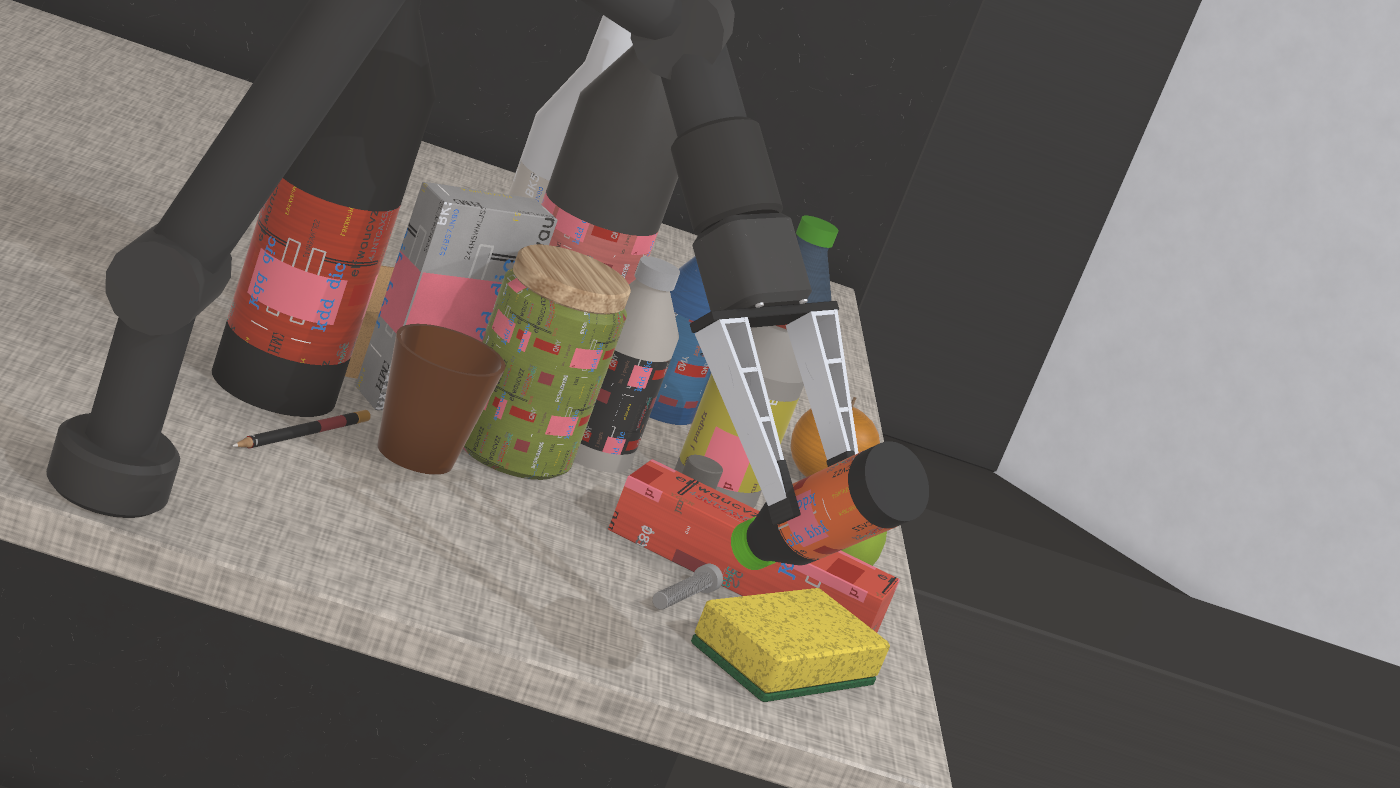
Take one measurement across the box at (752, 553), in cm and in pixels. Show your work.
True size ~ 19.7 cm
Edge pixels: (622, 491), (883, 617)
Apparent size = sqrt((883 - 622)**2 + (617 - 491)**2) = 290 px
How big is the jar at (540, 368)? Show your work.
True size ~ 16.1 cm
Edge pixels: (504, 472), (580, 253)
Apparent size = sqrt((580 - 504)**2 + (472 - 253)**2) = 232 px
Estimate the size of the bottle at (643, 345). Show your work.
True size ~ 15.8 cm
Edge pixels: (604, 471), (669, 263)
Apparent size = sqrt((669 - 604)**2 + (471 - 263)**2) = 218 px
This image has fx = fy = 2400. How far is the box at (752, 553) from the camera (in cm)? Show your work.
Distance from the camera = focal length * true size / apparent size = 2400 * 19.7 / 290 = 163.0 cm
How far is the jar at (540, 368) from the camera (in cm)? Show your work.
Distance from the camera = focal length * true size / apparent size = 2400 * 16.1 / 232 = 166.6 cm
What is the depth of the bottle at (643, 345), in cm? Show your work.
Distance from the camera = focal length * true size / apparent size = 2400 * 15.8 / 218 = 173.9 cm
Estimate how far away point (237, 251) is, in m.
1.877
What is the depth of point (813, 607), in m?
1.564
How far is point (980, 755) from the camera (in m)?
3.283
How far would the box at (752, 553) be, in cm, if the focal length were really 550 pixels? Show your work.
Distance from the camera = focal length * true size / apparent size = 550 * 19.7 / 290 = 37.4 cm
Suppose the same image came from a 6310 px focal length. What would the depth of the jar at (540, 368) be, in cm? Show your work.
Distance from the camera = focal length * true size / apparent size = 6310 * 16.1 / 232 = 437.9 cm
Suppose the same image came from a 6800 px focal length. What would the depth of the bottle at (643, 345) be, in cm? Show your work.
Distance from the camera = focal length * true size / apparent size = 6800 * 15.8 / 218 = 492.8 cm
